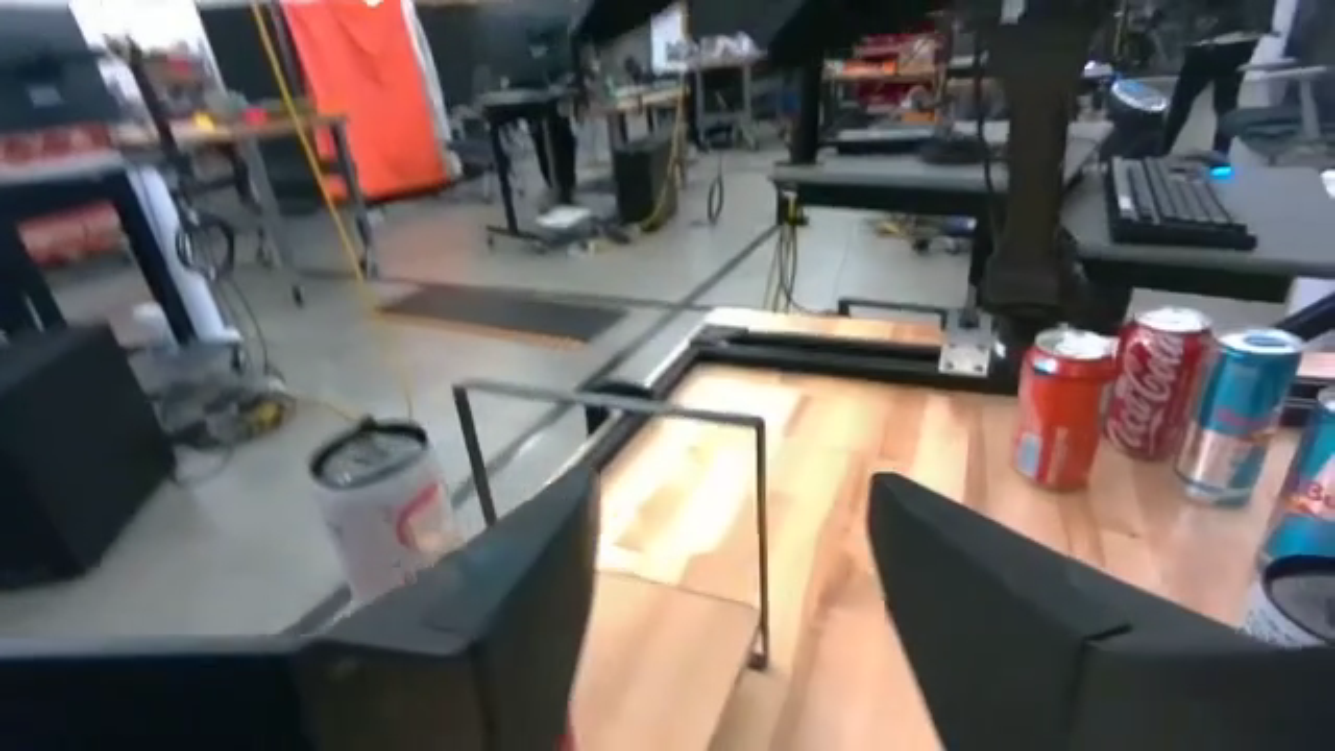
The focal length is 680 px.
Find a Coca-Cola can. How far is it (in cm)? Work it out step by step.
Location: (1158, 380)
Edges: (1132, 455), (1175, 307)
Span in the image = √((1175 − 1132)² + (455 − 307)²) = 154 px
Real span ≈ 13.1 cm
Distance = focal length × real span ÷ span in the image = 680 × 13.1 ÷ 154 = 57.8 cm
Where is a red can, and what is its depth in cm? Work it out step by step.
Location: (1069, 407)
Edges: (1039, 484), (1079, 331)
Span in the image = √((1079 − 1039)² + (484 − 331)²) = 158 px
Real span ≈ 13.0 cm
Distance = focal length × real span ÷ span in the image = 680 × 13.0 ÷ 158 = 55.9 cm
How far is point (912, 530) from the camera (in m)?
0.083
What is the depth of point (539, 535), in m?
0.080
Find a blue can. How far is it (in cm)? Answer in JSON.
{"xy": [1250, 414], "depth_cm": 48.7}
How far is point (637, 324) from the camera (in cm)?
330.4
